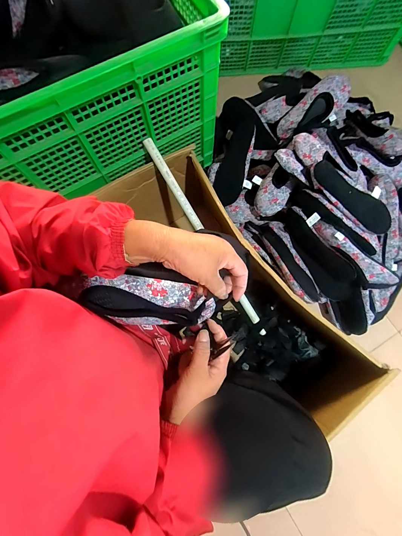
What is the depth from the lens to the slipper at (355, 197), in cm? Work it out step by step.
Edge pixels: (318, 162), (389, 229)
True size across the view ≈ 25.4 cm
Size in pixels = √((389 − 318)² + (229 − 162)²) = 98 px
Focal length ≈ 260 px
Depth = focal length × true size ÷ size in pixels = 260 × 25.4 ÷ 98 = 67.4 cm
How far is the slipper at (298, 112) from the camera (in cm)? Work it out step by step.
Edge pixels: (278, 137), (348, 80)
True size across the view ≈ 28.1 cm
Size in pixels = √((348 − 278)² + (137 − 80)²) = 90 px
Depth = focal length × true size ÷ size in pixels = 260 × 28.1 ÷ 90 = 81.2 cm
